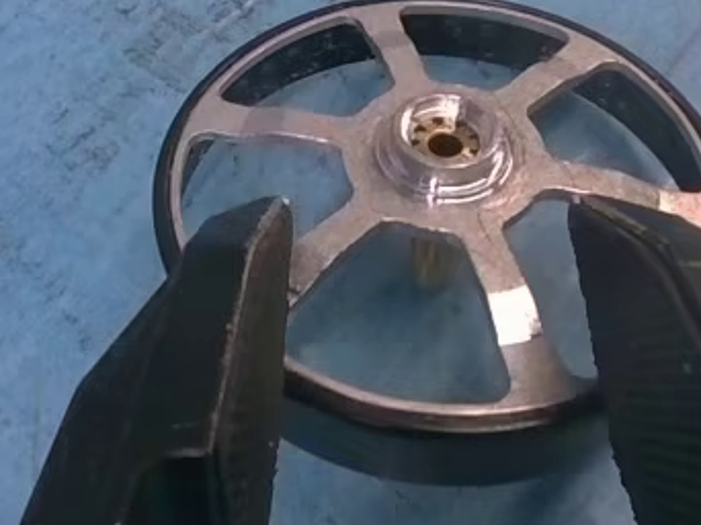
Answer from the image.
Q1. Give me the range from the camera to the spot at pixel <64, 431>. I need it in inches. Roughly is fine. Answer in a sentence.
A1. Measured from the camera, the spot at pixel <64, 431> is 3 in away.

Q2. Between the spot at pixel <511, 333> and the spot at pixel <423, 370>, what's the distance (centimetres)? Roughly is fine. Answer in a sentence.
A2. The spot at pixel <511, 333> and the spot at pixel <423, 370> sit about 2 cm from each other.

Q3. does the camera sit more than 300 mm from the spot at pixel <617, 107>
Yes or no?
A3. no

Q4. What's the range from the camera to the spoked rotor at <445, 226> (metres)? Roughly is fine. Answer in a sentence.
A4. The distance from the camera to the spoked rotor at <445, 226> is 0.12 m.

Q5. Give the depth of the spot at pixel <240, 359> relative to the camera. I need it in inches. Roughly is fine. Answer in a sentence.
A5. The z-distance from the camera to the spot at pixel <240, 359> is 3 in.

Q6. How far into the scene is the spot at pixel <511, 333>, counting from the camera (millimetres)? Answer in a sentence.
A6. Seen from the camera, the spot at pixel <511, 333> lies at a depth of 116 mm.

